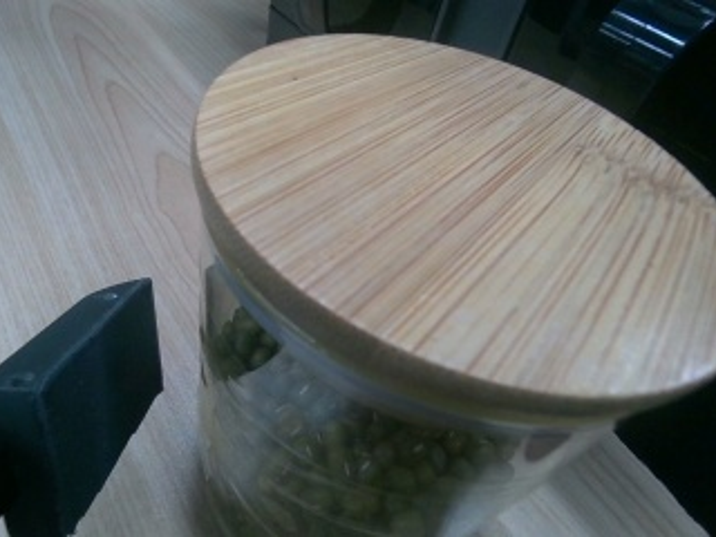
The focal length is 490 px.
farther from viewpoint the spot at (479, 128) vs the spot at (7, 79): the spot at (7, 79)
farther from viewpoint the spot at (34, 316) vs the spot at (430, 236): the spot at (34, 316)
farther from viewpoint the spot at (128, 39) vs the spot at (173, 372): the spot at (128, 39)
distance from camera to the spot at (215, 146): 5 centimeters
